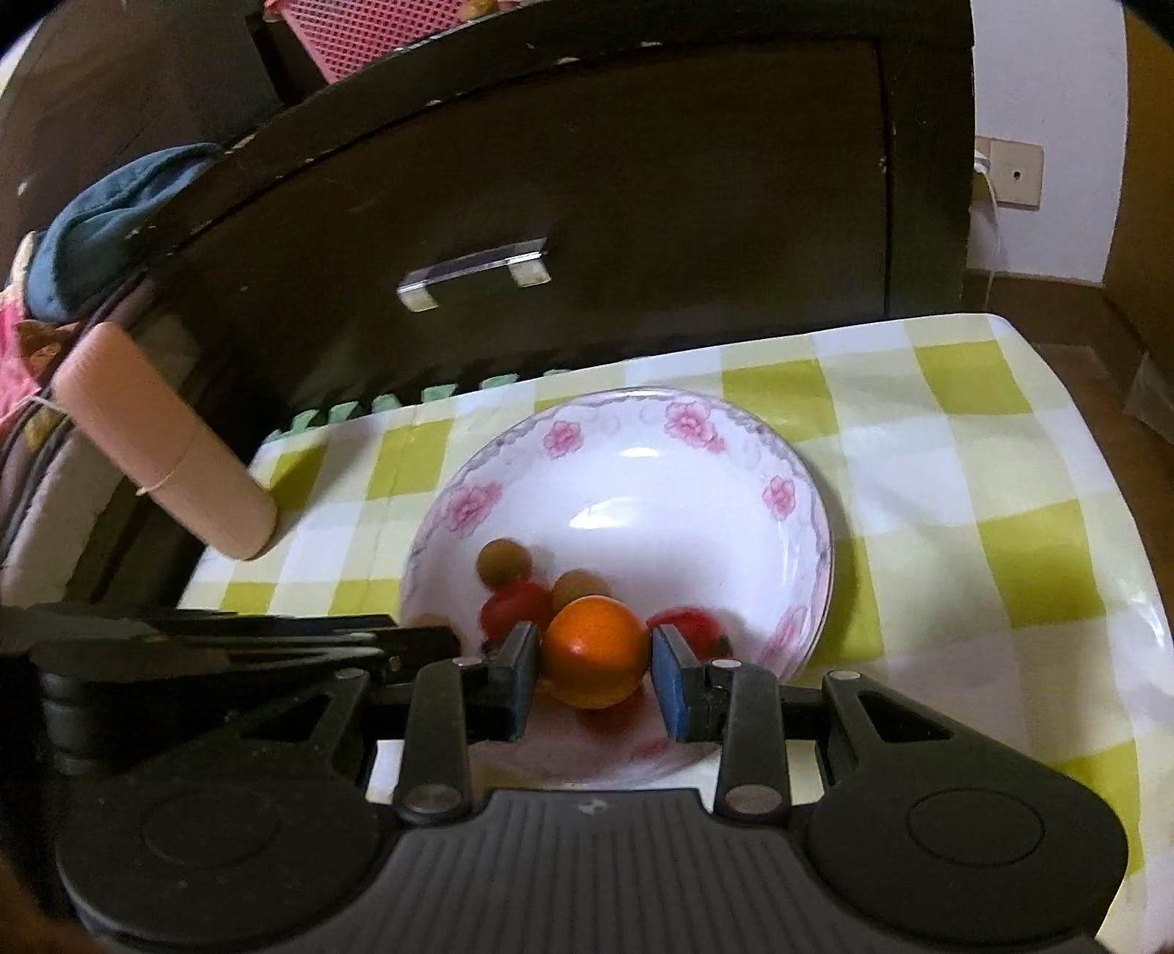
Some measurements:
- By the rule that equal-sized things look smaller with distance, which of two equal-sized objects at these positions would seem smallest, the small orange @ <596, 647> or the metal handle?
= the metal handle
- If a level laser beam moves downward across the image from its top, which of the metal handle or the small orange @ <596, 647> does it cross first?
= the metal handle
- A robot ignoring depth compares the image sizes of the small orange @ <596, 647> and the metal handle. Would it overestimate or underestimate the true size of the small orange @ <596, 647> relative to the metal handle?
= overestimate
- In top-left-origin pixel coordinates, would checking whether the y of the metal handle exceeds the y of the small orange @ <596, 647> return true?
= no
